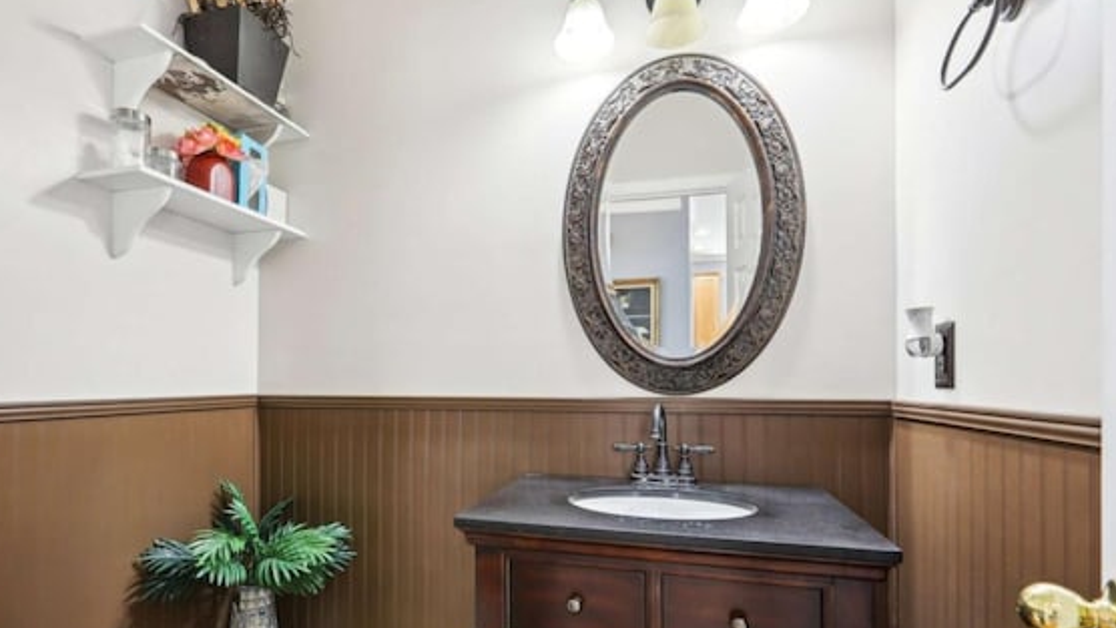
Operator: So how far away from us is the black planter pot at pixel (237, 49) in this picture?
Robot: Looks like 150 centimetres.
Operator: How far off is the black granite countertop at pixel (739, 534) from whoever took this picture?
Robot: Depth: 107 centimetres.
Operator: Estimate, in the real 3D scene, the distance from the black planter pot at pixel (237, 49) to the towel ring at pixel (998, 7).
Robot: The distance is about 134 centimetres.
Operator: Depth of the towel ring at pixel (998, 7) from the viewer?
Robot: Approximately 96 centimetres.
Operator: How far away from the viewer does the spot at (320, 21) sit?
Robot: I'd say 175 centimetres.
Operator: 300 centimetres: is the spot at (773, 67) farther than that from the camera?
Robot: No
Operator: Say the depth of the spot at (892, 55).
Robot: The camera is 137 centimetres from the spot at (892, 55).
